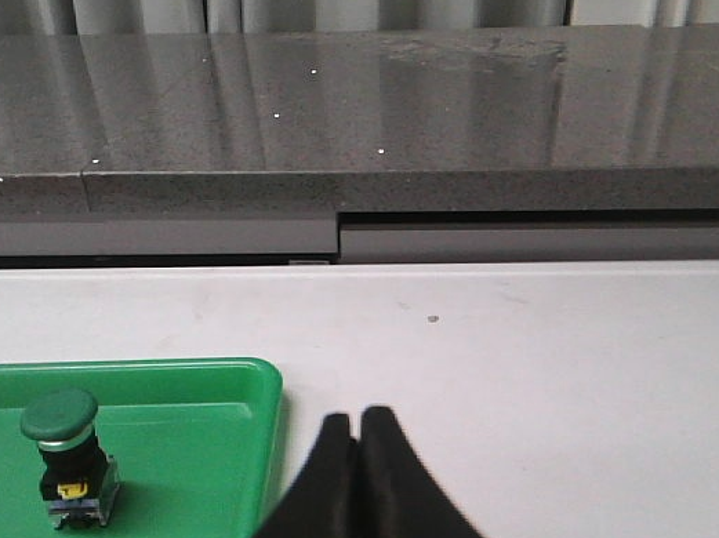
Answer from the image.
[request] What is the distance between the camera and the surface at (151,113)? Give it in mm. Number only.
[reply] 746
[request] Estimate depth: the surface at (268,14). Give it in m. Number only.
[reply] 1.119
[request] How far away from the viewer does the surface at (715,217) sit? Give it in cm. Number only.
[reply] 61.2
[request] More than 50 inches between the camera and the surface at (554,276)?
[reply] No.
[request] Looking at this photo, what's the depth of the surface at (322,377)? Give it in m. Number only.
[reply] 0.494
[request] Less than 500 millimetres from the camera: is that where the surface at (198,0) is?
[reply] No.
